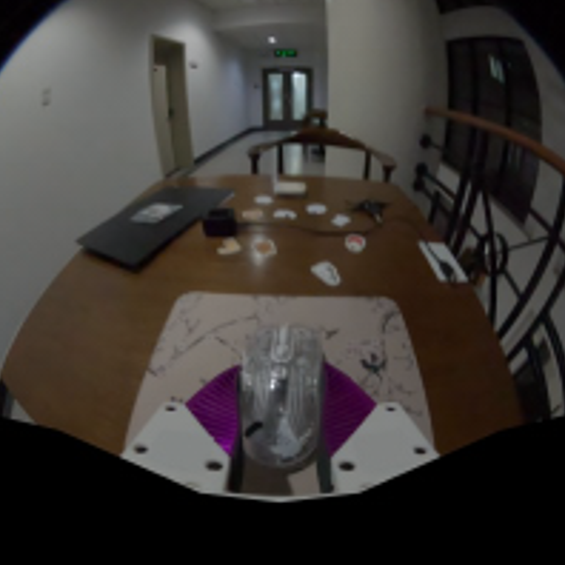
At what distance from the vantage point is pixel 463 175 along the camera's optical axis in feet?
2.578

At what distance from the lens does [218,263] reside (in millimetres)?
338

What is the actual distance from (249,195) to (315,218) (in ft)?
0.575

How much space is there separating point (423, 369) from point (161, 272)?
1.141 feet

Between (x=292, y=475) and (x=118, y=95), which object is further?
(x=118, y=95)

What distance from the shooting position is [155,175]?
8.412 ft

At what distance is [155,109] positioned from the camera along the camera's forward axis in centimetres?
234.0

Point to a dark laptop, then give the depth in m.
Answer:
[138, 229], 0.407 m

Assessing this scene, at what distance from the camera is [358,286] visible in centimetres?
29.9

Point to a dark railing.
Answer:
[517,229]

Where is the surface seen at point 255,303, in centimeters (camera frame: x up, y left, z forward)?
(-2.4, 3.0, 28.0)

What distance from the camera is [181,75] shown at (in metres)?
2.433

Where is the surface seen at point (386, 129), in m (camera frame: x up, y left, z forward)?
(0.886, -0.612, 1.163)

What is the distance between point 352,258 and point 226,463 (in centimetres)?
31.6

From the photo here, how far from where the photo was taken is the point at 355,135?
4.377ft

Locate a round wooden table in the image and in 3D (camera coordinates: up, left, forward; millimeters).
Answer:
[89,315], at (-46, 260, 259)

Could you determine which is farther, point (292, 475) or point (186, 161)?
point (186, 161)

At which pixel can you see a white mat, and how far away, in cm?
[204, 343], 23.8 cm

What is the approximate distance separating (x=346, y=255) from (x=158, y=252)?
0.958ft

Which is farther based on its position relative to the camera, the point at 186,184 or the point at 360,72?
the point at 360,72

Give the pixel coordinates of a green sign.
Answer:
(289,49)

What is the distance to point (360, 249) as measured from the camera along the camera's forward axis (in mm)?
359
